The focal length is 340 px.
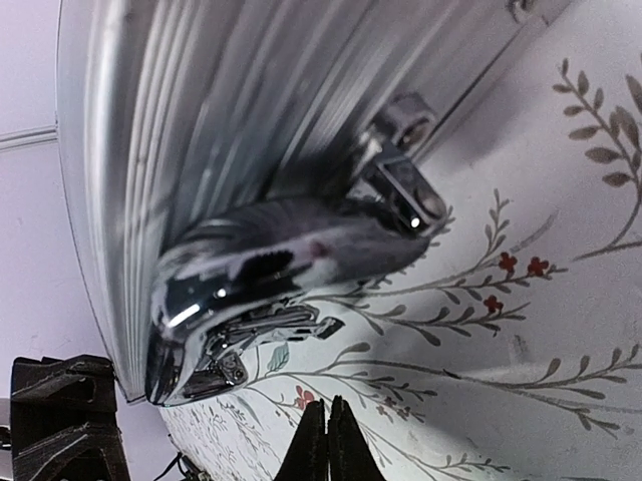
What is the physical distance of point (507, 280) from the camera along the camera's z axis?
6.2cm

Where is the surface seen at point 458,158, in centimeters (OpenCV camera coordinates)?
(2.8, -1.6, 6.5)

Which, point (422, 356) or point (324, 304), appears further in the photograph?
point (324, 304)

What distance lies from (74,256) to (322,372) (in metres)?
0.72

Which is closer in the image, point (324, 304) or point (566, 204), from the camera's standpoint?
point (566, 204)

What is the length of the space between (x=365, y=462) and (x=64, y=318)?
74.1 cm

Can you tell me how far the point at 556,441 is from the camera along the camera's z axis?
0.06 meters

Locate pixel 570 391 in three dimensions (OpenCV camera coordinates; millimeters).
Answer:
(52, 32, 54)

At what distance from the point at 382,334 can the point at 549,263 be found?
5.0 cm

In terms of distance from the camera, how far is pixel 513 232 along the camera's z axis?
6.0cm

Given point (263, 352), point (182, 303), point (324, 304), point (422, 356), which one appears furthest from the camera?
point (263, 352)

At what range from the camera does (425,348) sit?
0.08 metres

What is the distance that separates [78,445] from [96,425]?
0.050 ft

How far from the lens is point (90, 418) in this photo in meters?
0.15

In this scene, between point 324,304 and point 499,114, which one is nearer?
point 499,114

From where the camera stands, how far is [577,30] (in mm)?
40

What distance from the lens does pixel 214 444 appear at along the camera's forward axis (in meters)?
0.28

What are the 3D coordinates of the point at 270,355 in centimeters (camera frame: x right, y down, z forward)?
(-2.3, 5.0, 14.1)

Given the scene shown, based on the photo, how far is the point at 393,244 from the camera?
0.05 meters

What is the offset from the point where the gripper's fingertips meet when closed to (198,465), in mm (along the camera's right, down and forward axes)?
(-196, 302, 335)

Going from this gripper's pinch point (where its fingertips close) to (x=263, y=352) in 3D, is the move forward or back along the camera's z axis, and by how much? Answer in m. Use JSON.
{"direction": "forward", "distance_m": 0.052}

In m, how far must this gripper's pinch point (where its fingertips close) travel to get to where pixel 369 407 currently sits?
0.02

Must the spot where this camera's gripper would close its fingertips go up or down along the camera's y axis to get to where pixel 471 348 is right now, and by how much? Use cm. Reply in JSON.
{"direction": "up", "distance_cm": 2.7}

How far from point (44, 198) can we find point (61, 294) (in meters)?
0.21

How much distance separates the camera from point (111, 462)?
116 millimetres

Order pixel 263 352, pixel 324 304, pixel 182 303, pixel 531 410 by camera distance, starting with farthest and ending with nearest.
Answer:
pixel 263 352, pixel 324 304, pixel 531 410, pixel 182 303
